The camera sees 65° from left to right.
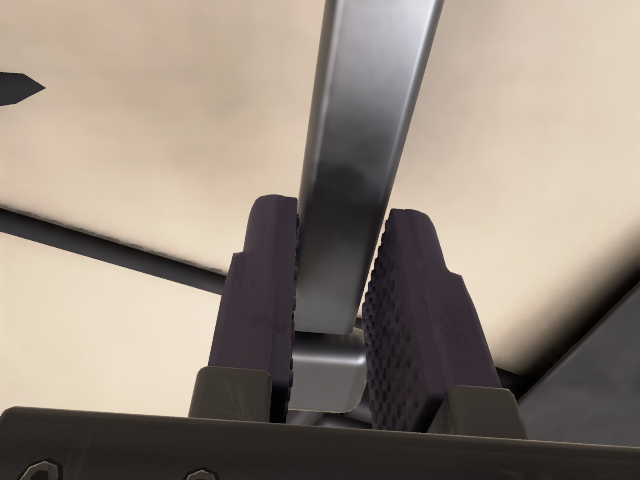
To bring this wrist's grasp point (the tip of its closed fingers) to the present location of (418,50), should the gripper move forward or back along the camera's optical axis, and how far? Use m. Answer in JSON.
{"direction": "back", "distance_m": 0.036}

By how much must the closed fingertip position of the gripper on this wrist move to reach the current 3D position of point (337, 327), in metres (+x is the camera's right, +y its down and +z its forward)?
(0.002, 0.021, 0.016)

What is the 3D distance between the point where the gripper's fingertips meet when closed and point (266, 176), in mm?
91

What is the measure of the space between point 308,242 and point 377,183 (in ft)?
0.08

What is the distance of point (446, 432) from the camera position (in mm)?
79

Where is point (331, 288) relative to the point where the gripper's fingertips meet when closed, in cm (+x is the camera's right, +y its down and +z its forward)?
(0.0, 0.8, 0.5)

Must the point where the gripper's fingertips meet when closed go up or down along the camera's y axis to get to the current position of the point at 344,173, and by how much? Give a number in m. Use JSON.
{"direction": "up", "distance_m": 0.020}

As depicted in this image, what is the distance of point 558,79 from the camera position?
0.612ft

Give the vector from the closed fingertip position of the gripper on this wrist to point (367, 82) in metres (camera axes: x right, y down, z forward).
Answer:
(0.006, -0.036, -0.032)

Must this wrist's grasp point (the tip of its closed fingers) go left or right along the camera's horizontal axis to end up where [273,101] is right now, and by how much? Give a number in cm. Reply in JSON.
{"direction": "left", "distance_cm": 2.1}

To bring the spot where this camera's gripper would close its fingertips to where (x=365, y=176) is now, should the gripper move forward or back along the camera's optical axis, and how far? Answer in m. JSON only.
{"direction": "back", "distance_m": 0.018}

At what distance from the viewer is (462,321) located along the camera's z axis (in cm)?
9.3

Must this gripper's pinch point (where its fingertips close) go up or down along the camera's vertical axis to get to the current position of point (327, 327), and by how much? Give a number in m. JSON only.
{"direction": "down", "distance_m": 0.021}

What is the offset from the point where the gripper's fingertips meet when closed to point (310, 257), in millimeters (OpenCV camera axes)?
(-6, -1, -2)

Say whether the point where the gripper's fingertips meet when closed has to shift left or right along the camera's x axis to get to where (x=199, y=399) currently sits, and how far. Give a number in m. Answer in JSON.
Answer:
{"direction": "left", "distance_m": 0.021}

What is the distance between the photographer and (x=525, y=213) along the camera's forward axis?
0.744 ft

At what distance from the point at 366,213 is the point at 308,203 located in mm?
14

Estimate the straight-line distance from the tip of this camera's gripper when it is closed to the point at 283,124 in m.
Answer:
0.09

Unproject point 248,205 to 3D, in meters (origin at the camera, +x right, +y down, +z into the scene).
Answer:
(-0.032, -0.015, 0.222)

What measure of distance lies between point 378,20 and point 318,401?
0.12 meters
